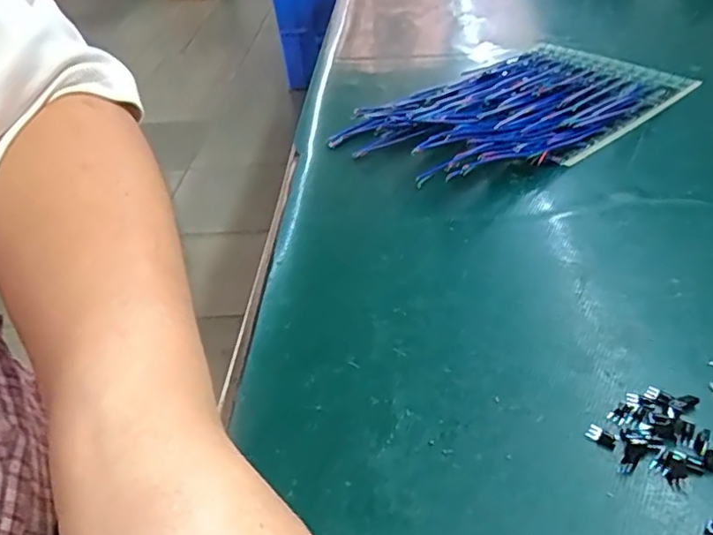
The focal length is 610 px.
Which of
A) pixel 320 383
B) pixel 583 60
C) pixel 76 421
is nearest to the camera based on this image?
pixel 76 421

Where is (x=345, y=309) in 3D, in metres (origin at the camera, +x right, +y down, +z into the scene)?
(-0.006, 0.022, 0.323)

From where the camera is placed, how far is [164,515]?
136 mm

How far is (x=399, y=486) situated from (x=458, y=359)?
2.83 inches

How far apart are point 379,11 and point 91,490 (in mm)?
977

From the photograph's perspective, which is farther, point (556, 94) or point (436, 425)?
point (556, 94)

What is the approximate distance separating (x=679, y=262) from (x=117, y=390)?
11.71 inches

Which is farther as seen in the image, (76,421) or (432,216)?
(432,216)

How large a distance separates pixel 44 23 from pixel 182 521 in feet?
0.724

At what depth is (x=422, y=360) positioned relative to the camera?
0.291 m

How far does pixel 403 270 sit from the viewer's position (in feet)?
1.133

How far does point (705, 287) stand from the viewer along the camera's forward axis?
31.5cm

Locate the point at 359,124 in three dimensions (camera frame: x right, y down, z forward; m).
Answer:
(0.003, -0.110, 0.473)

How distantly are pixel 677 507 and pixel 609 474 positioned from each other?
2.5 cm

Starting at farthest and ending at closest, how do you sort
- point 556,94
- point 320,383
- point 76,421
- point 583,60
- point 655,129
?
point 583,60
point 556,94
point 655,129
point 320,383
point 76,421

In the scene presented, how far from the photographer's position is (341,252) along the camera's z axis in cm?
36.2

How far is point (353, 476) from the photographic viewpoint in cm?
24.4

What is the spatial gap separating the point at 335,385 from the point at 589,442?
11.2 cm

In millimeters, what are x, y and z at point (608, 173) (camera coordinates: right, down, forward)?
(173, -65, 411)

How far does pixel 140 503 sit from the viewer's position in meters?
0.137

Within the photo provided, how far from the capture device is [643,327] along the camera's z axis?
0.295 meters

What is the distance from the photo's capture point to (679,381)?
0.872 feet
